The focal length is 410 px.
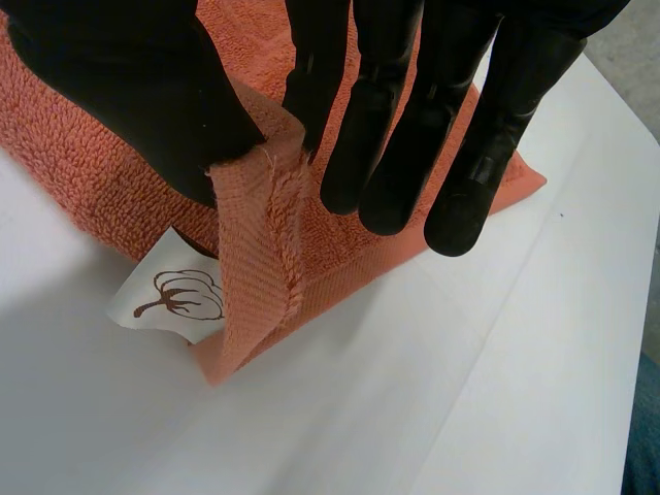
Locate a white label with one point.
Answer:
(170, 295)

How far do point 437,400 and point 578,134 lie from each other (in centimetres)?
36.0

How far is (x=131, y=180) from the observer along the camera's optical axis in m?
0.159

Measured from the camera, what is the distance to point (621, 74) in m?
0.563

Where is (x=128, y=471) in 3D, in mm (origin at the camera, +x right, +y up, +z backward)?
(-65, -74, -131)

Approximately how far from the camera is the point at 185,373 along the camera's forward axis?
150 millimetres

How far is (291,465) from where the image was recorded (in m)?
0.157

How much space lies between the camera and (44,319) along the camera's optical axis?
135mm

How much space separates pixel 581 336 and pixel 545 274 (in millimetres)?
51

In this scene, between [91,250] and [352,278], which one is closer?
[91,250]

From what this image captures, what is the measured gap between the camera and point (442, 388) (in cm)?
20.7

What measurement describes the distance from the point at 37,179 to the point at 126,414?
0.091m

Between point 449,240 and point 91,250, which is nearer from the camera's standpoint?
point 449,240

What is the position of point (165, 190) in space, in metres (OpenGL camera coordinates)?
(-0.065, 0.022, -0.163)

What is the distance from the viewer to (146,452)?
0.136m

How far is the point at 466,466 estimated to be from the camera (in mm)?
198

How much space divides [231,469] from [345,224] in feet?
0.396

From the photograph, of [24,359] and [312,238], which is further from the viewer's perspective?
[312,238]
